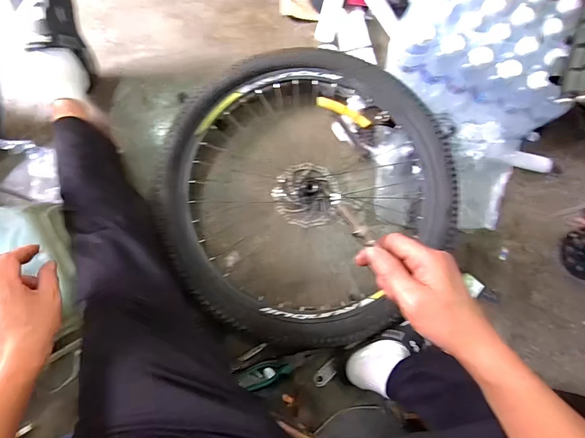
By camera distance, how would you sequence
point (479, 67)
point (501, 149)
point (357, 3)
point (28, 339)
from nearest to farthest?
point (28, 339) < point (479, 67) < point (501, 149) < point (357, 3)

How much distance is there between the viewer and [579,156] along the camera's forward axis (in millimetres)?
895

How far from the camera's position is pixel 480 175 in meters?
0.821

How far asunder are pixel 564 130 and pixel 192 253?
920mm

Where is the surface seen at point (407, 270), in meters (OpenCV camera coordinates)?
(0.110, 0.050, 0.330)

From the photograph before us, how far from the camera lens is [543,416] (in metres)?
0.283

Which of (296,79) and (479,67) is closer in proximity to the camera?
(479,67)

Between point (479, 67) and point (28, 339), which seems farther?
point (479, 67)

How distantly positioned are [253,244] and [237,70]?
14.86 inches

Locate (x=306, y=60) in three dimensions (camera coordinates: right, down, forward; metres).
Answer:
(0.030, -0.352, 0.772)

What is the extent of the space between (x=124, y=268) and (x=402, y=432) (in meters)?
0.644

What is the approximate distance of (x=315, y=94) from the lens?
2.625 feet

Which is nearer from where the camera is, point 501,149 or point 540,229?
point 501,149

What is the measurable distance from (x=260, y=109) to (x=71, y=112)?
39.1 cm

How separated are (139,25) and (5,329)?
0.770 metres

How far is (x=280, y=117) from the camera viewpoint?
31.54 inches

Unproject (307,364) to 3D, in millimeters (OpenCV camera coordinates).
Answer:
(33, 325, 771)

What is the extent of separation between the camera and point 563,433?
0.278m

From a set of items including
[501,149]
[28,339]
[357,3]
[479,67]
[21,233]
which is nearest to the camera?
[28,339]

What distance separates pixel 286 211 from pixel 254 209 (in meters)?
0.074

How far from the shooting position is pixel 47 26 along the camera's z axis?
2.203 feet

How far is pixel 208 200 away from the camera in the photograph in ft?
2.674

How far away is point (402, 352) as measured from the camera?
2.217 feet
